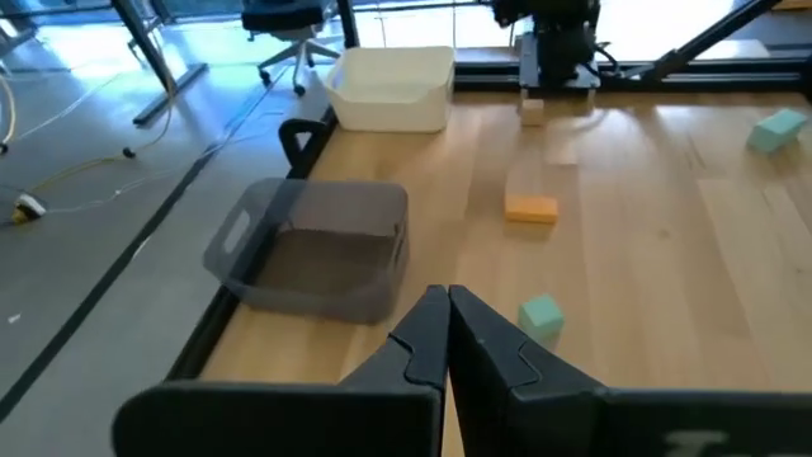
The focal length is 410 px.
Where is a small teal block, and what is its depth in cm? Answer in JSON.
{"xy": [777, 131], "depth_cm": 52.0}
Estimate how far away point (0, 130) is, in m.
2.979
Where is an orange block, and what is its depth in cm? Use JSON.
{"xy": [528, 208], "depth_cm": 50.7}
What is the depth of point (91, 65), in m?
3.626
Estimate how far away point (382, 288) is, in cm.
40.1
